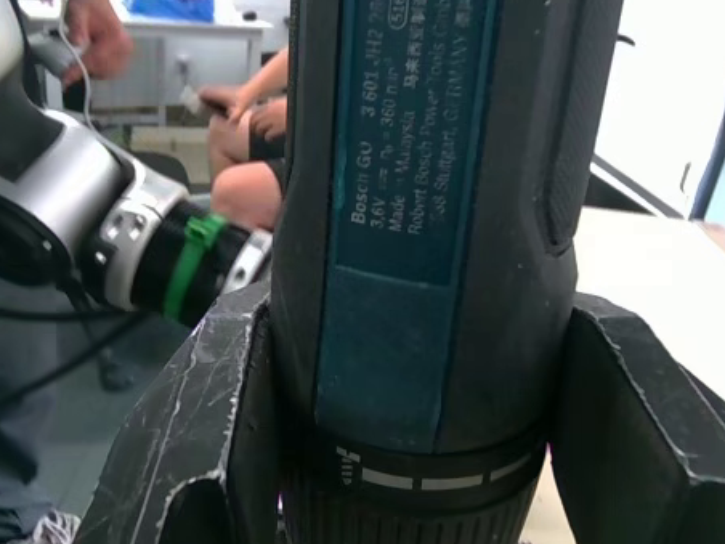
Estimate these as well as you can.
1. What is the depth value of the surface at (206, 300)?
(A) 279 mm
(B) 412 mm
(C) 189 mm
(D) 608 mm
(A) 279 mm
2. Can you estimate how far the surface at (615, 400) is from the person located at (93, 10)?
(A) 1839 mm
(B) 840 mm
(B) 840 mm
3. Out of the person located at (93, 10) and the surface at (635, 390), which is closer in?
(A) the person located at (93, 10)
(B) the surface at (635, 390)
(B) the surface at (635, 390)
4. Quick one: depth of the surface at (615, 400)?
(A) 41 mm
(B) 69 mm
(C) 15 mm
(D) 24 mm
(B) 69 mm
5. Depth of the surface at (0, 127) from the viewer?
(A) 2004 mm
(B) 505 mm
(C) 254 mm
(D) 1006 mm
(C) 254 mm
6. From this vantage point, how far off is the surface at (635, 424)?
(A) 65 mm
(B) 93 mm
(A) 65 mm
